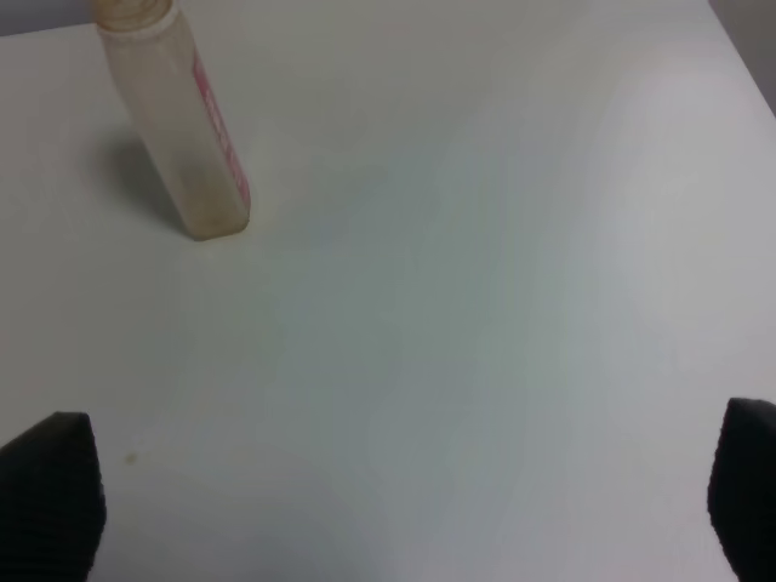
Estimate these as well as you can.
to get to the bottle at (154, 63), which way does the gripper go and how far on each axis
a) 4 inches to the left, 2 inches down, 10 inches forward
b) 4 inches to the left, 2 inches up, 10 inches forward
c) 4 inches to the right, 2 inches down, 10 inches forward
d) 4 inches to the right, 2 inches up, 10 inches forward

b

